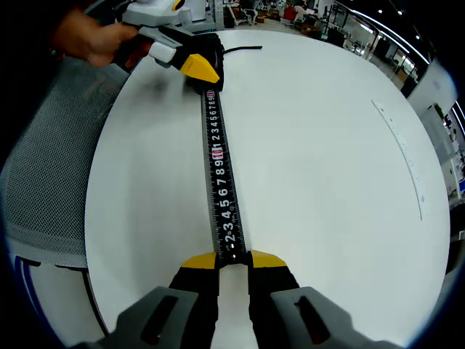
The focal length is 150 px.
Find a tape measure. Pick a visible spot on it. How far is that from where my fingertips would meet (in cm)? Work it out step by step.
Where the fingertips would meet: pixel (238, 249), depth ≈ 12.5 cm
Tape measure: pixel (225, 214), depth ≈ 12.0 cm
Ahead = object depth - fingertip depth = 12.0 - 12.5 = -0.5 cm
Right of the fingertips ≈ -1.1 cm
Down from the fingertips ≈ -3.4 cm
Total distance = sqrt(ahead^2 + right^2 + down^2) = sqrt((-0.5)^2 + (-1.1)^2 + (-3.4)^2) = 3.6 cm
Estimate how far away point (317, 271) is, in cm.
11.2
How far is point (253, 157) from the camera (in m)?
0.155
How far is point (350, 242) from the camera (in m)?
0.119
